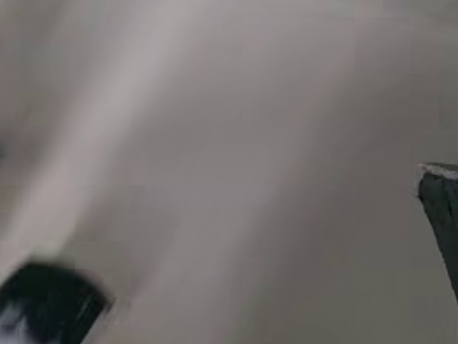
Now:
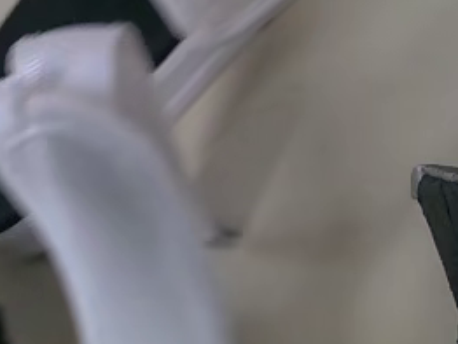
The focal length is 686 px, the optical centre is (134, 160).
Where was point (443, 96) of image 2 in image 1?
[39, 28]
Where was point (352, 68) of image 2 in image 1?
out of view
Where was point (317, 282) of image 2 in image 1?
out of view
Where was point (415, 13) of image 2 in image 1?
out of view
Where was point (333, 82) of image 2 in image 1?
out of view
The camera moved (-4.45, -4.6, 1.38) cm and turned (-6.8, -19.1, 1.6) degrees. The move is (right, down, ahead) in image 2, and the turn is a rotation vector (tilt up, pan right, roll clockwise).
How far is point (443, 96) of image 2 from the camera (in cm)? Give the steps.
Match in image 1: (39, 28)
Lens distortion: small
With the camera's turn undone = (39, 28) rotated by (6.8, 19.1, -1.6) degrees = (266, -62)
Shift in x = 266 - 443 = -177 px
Pixels from centre = 266 - 134 = 132 px
Depth = (focal length * move right - pixels from centre * move ahead) / shift = (686 * (-4.45) - 132 * 1.38) / (-177) = (-3052.7 - 182.16) / (-177) = -3234.86 / (-177) = 18.3 cm
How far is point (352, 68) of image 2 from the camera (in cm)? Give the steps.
Match in image 1: out of view, so can't triangulate
Estimated depth ≈ 19.9 cm
